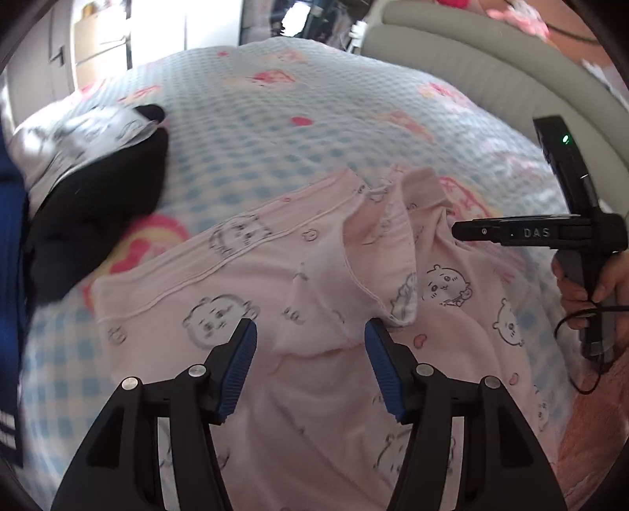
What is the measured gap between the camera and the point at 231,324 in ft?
0.45

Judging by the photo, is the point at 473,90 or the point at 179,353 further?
the point at 473,90

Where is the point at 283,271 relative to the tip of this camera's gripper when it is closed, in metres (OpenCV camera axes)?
(-0.017, -0.028, 0.034)

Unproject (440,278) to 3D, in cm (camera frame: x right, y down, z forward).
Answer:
(9.6, 1.2, 15.9)

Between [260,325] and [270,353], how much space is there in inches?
0.74

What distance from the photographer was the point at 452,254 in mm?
166

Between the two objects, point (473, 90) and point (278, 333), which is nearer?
point (278, 333)

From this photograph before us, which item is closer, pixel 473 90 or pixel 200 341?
pixel 200 341

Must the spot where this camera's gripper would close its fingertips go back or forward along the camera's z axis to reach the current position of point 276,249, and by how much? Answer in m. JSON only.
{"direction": "forward", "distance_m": 0.048}

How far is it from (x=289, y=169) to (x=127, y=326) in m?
0.21

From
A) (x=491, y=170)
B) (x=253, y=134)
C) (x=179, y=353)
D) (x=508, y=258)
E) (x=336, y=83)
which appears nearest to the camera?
(x=179, y=353)

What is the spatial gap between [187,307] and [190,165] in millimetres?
186

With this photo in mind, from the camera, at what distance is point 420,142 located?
1.192ft

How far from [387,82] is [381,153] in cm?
44.9

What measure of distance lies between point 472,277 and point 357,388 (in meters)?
0.12

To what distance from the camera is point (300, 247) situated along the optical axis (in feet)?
0.60

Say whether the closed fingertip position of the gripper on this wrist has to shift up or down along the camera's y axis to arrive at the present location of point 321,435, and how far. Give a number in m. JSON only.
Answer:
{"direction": "down", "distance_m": 0.052}

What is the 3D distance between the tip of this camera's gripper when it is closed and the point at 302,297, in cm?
1.6

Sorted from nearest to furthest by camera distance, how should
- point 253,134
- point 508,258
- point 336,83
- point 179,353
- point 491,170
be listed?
point 179,353 < point 508,258 < point 253,134 < point 491,170 < point 336,83

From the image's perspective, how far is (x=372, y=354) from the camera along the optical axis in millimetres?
99

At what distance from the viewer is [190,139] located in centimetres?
28.7

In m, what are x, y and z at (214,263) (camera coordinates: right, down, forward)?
(-0.067, 0.001, 0.165)

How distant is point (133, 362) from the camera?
0.11 m

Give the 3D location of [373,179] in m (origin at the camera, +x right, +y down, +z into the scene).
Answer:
(0.075, -0.096, 0.261)

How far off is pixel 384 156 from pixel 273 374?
30.3cm

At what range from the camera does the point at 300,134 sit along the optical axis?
0.31 m

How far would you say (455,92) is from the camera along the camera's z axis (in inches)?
20.82
